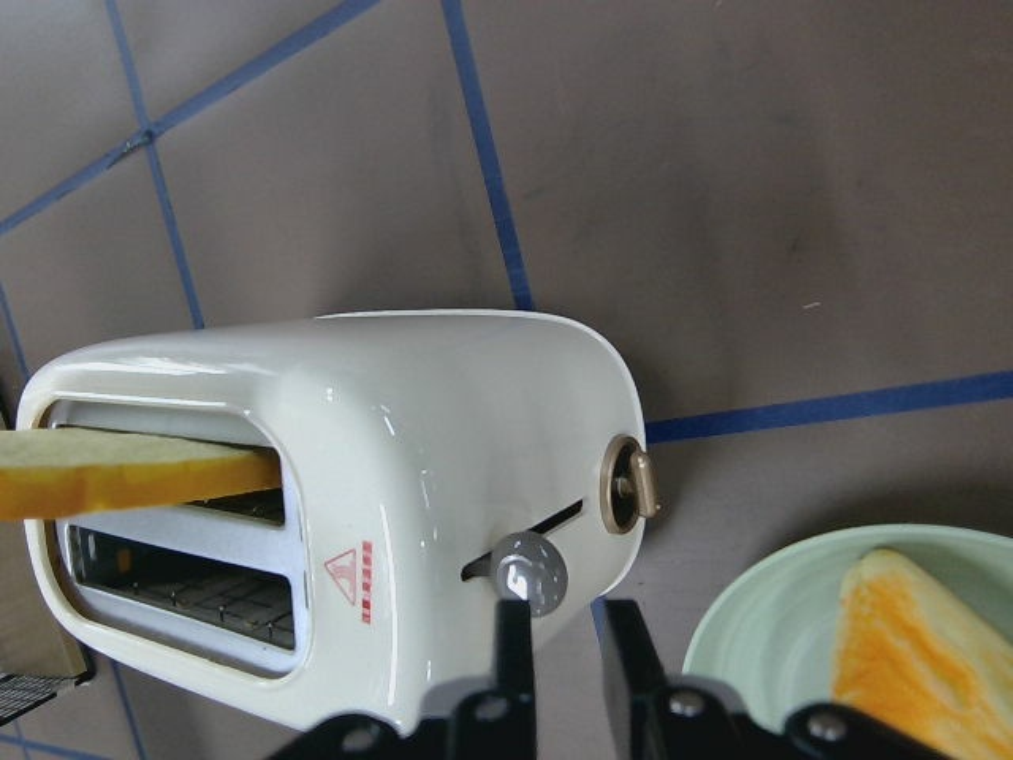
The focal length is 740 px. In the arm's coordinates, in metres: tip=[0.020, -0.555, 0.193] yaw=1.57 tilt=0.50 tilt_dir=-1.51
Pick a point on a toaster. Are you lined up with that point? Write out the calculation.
Toaster: pixel (445, 442)
Spot straight below the gripper: (740, 458)
Gap right in the picture ≈ -0.051 m
Gap up in the picture ≈ 0.034 m
Picture right, in the arm's axes = (cos(yaw), sin(yaw)) = (cos(1.57), sin(1.57)) = (0.001, 1.000)
Picture up, in the arm's axes = (-sin(yaw), cos(yaw)) = (-1.000, 0.001)
Move = gap right × picture right + gap up × picture up = -0.051 × (0.001, 1.000) + 0.034 × (-1.000, 0.001) = (-0.034, -0.051) m
Target = tip + move = (0.020, -0.555) + (-0.034, -0.051) = (-0.014, -0.606) m
Distance to move = √((-0.034)² + (-0.051)²) = 0.061 m
Lined up (within 0.02 m)? 0.061 ≥ 0.02, so no
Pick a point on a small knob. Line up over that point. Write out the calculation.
Small knob: pixel (529, 566)
Spot straight below the gripper: (740, 458)
Gap right in the picture ≈ -0.027 m
Gap up in the picture ≈ 0.001 m
Picture right, in the arm's axes = (cos(yaw), sin(yaw)) = (cos(1.57), sin(1.57)) = (0.001, 1.000)
Picture up, in the arm's axes = (-sin(yaw), cos(yaw)) = (-1.000, 0.001)
Move = gap right × picture right + gap up × picture up = -0.027 × (0.001, 1.000) + 0.001 × (-1.000, 0.001) = (-0.001, -0.027) m
Target = tip + move = (0.020, -0.555) + (-0.001, -0.027) = (0.019, -0.582) m
Distance to move = √((-0.001)² + (-0.027)²) = 0.027 m
Lined up to begin with (within 0.02 m)? 0.027 ≥ 0.02, so no
